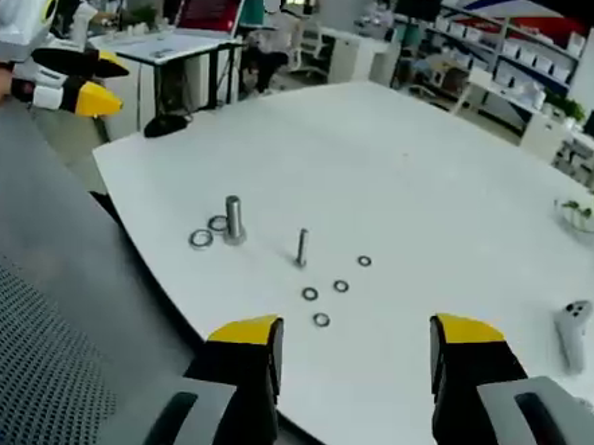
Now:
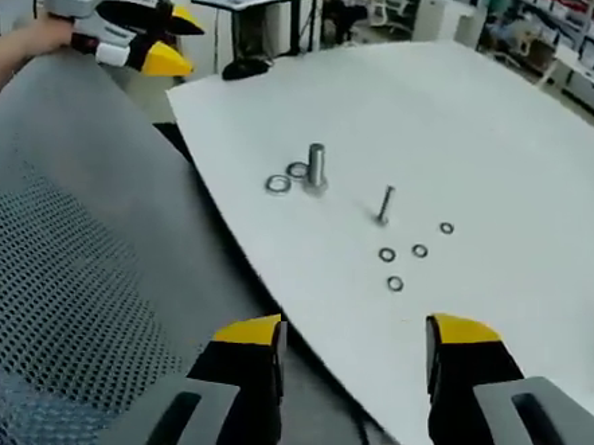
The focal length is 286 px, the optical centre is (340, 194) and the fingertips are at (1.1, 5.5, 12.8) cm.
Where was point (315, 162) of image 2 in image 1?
[232, 214]
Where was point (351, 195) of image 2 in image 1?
[269, 242]
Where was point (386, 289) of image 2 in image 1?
[313, 326]
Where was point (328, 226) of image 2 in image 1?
[249, 274]
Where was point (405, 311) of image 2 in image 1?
[335, 343]
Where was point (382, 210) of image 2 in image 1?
[299, 253]
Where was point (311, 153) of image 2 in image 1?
[227, 206]
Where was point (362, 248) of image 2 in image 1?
[284, 290]
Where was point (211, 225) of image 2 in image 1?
[144, 285]
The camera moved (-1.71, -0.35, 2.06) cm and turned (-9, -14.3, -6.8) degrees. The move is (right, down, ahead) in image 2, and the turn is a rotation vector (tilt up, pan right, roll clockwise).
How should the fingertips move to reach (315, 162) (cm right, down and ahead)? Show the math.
Match in image 1: (232, 214)
Lens distortion: small
Without the rotation = (232, 214) rotated by (9, 14.3, 6.8) degrees = (309, 161)
Shift in x = 309 - 315 = -6 px, too small to triangulate
Estimated depth ≈ 34.2 cm
Right of the camera = (x - centre x) * depth / focal length = (315 - 340) * 34.2 / 286 = -3.0 cm
Down from the camera = (y - centre y) * depth / focal length = (162 - 194) * 34.2 / 286 = -3.8 cm
From the fingertips = (right, down, depth) - fingertips = (-3.0, -3.8, 34.2) - (1.1, 5.5, 12.8) = (-4.1, -9.3, 21.4) cm
Between the fingers? no
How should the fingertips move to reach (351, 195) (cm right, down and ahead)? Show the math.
Match in image 1: (269, 242)
Lens distortion: too large to triangulate
Estimated depth ≈ 37.6 cm
Right of the camera = (x - centre x) * depth / focal length = (351 - 340) * 37.6 / 286 = 1.4 cm
Down from the camera = (y - centre y) * depth / focal length = (195 - 194) * 37.6 / 286 = 0.1 cm
From the fingertips = (right, down, depth) - fingertips = (1.4, 0.1, 37.6) - (1.1, 5.5, 12.8) = (0.3, -5.4, 24.8) cm
Between the fingers? no
